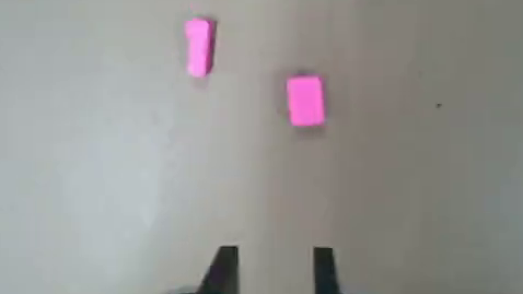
In the wrist camera view, aligning the jaws with the tiny pink plastic block located at [305, 95] takes a move of 1.0 centimeters right and 5.8 centimeters up.
Measured along the approach axis, the fingertips are short of the tiny pink plastic block located at [305, 95] by 14.2 centimeters.
